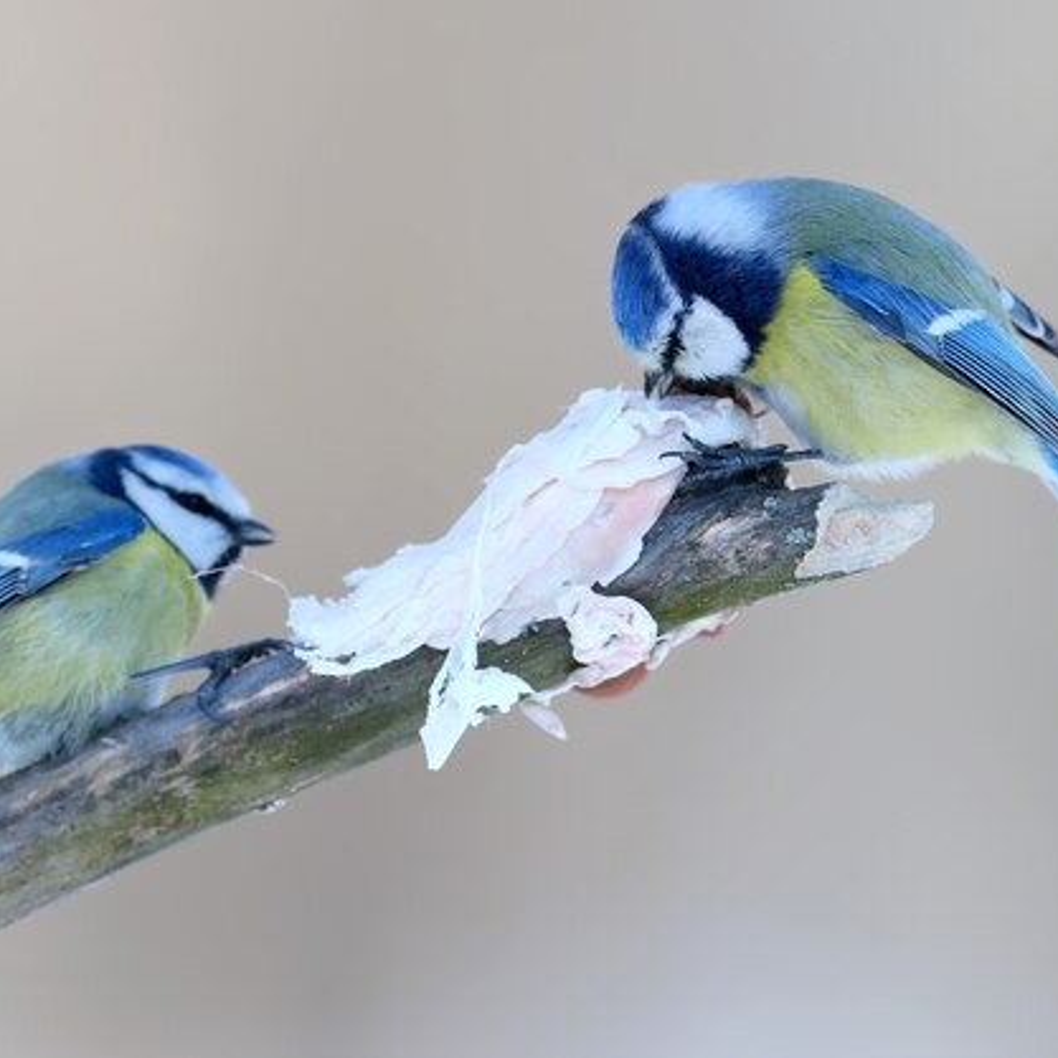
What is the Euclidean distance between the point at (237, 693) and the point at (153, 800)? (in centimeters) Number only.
2.1
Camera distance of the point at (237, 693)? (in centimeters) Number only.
38.1
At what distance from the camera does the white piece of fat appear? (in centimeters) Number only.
37.2
